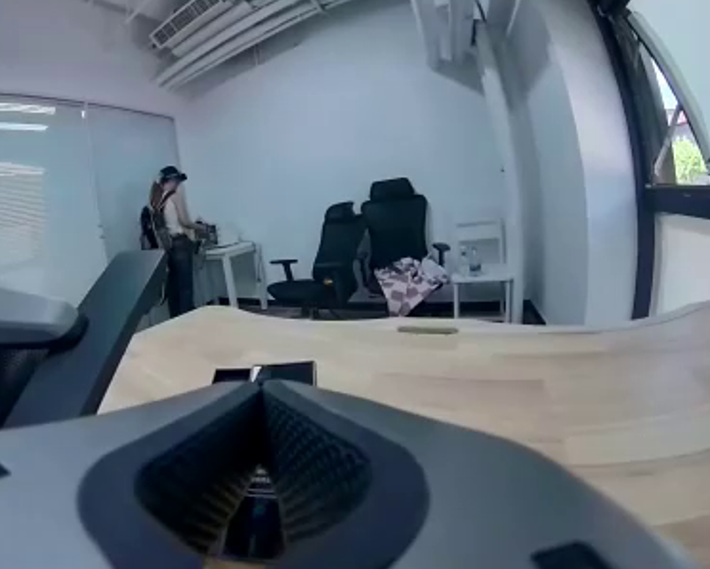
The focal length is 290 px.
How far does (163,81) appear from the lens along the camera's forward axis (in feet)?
7.230

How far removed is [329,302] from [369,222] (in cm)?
76.7

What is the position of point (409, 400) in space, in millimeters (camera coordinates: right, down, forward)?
(78, 156, 402)

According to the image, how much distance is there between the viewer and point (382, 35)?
6.695ft

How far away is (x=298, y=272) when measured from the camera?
2835mm

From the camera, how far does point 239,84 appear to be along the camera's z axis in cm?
249.5

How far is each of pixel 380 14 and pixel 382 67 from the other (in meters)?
0.530

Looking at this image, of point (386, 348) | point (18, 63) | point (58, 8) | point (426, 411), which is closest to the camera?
point (426, 411)

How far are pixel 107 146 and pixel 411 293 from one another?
2.996m

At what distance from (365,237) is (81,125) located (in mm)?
2805

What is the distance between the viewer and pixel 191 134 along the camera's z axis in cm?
276.6

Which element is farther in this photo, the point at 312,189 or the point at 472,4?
the point at 312,189

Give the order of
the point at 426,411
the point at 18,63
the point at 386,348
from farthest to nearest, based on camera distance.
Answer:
the point at 18,63 → the point at 386,348 → the point at 426,411

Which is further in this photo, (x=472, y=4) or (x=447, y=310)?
(x=447, y=310)

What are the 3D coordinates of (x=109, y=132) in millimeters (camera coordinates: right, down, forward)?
(-2292, -1458, 1859)

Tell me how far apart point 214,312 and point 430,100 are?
7.570 ft

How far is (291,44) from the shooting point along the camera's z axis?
7.421ft

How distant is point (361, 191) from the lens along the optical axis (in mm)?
2477

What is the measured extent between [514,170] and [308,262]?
1861 mm

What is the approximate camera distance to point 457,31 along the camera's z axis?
146.4cm

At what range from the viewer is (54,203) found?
4.833ft

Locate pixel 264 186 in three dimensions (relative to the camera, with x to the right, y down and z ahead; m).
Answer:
(-0.881, -0.992, 2.692)

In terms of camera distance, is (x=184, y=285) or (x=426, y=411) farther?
(x=184, y=285)
